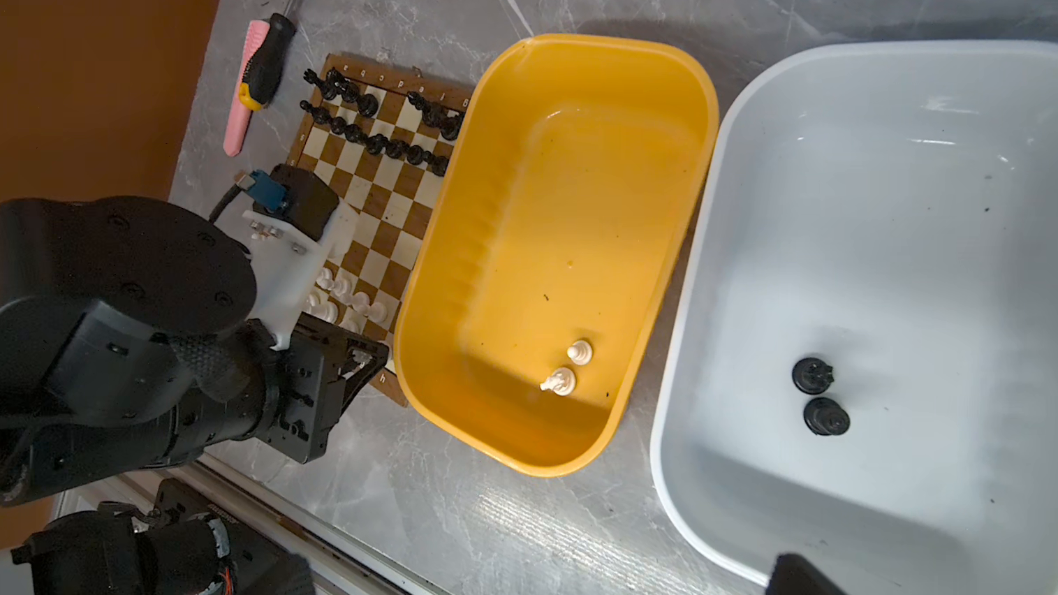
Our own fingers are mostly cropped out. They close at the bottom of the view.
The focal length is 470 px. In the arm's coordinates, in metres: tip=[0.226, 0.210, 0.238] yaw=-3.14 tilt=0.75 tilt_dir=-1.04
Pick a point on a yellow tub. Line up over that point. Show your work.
Yellow tub: at (464, 209)
Going straight down, the gripper lands at: (673, 462)
Gap right in the image ≈ -0.139 m
Gap up in the image ≈ 0.155 m
Image right, in the arm's axes = (cos(yaw), sin(yaw)) = (cos(-3.14), sin(-3.14)) = (-1.000, -0.002)
Image up, in the arm's axes = (-sin(yaw), cos(yaw)) = (0.002, -1.000)
Move = gap right * image right + gap up * image up = -0.139 * (-1.000, -0.002) + 0.155 * (0.002, -1.000) = (0.139, -0.155) m
Target = tip + move = (0.226, 0.210) + (0.139, -0.155) = (0.365, 0.055) m
Distance to move = sqrt(0.139^2 + (-0.155)^2) = 0.208 m
Lined up to begin with (within 0.02 m)? 0.208 >= 0.02, so no
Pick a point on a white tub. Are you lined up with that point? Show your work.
White tub: at (754, 231)
Going straight down, the gripper lands at: (673, 462)
Gap right in the image ≈ 0.048 m
Gap up in the image ≈ 0.126 m
Image right, in the arm's axes = (cos(yaw), sin(yaw)) = (cos(-3.14), sin(-3.14)) = (-1.000, -0.002)
Image up, in the arm's axes = (-sin(yaw), cos(yaw)) = (0.002, -1.000)
Move = gap right * image right + gap up * image up = 0.048 * (-1.000, -0.002) + 0.126 * (0.002, -1.000) = (-0.048, -0.126) m
Target = tip + move = (0.226, 0.210) + (-0.048, -0.126) = (0.178, 0.084) m
Distance to move = sqrt((-0.048)^2 + (-0.126)^2) = 0.135 m
Lined up (within 0.02 m)? 0.135 >= 0.02, so no
